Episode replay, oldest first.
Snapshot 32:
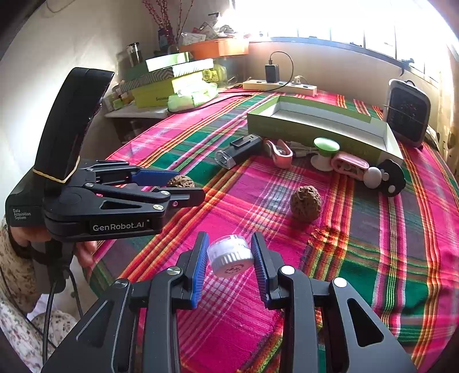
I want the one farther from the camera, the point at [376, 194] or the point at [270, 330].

the point at [376, 194]

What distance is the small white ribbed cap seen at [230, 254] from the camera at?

roughly 97 mm

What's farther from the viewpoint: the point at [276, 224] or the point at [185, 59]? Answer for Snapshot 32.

the point at [185, 59]

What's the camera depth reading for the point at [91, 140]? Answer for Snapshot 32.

roughly 806 mm

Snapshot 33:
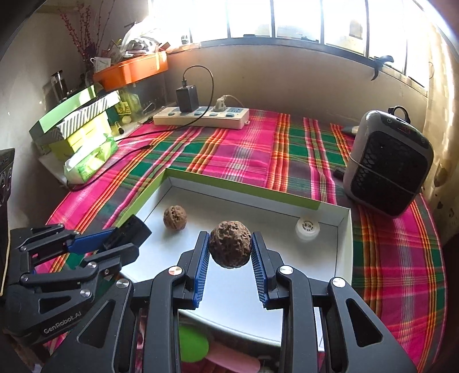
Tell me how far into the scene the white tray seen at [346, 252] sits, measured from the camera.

roughly 140 mm

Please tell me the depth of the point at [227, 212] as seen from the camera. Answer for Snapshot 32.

roughly 168 mm

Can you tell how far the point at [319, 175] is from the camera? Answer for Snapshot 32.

roughly 190 mm

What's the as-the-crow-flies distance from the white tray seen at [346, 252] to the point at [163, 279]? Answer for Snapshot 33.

roughly 163 mm

